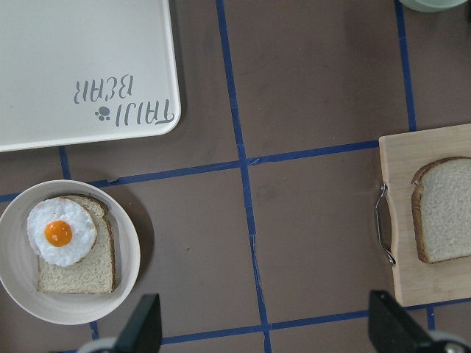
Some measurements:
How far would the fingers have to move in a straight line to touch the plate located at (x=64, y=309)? About 42 cm straight-line.
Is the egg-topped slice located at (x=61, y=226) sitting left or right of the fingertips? My answer: left.
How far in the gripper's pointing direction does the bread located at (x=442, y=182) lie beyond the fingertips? Roughly 29 cm.
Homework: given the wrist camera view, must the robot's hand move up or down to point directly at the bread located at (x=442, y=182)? Move the hand up.
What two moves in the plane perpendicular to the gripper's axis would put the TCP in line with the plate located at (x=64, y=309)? The alignment correction needed for the plate located at (x=64, y=309) in the gripper frame is 25 cm left and 16 cm down.
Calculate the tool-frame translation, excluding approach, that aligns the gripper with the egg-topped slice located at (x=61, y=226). The sideways and vertical offset from the gripper's axis to the egg-topped slice located at (x=61, y=226) is 24 cm left and 3 cm down.
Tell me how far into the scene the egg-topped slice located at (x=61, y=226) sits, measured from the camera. The camera is 45 cm from the egg-topped slice located at (x=61, y=226).
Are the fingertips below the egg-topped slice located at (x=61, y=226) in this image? Yes.
